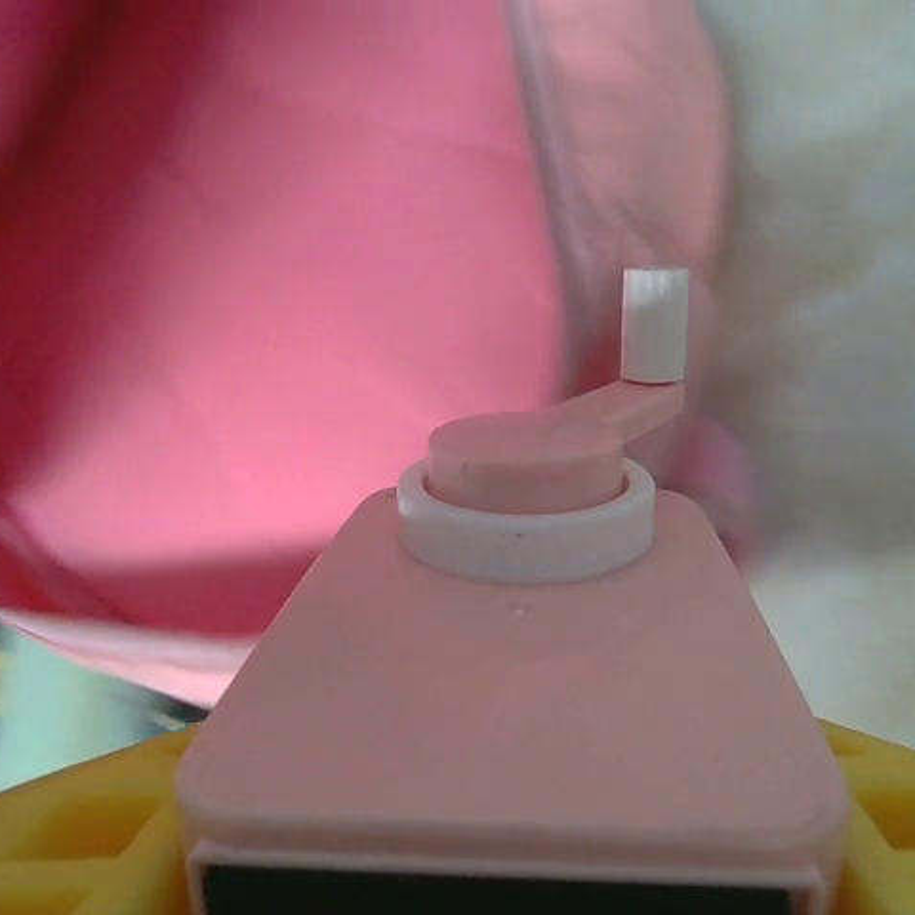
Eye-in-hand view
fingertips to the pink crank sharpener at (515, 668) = 2.9 centimeters
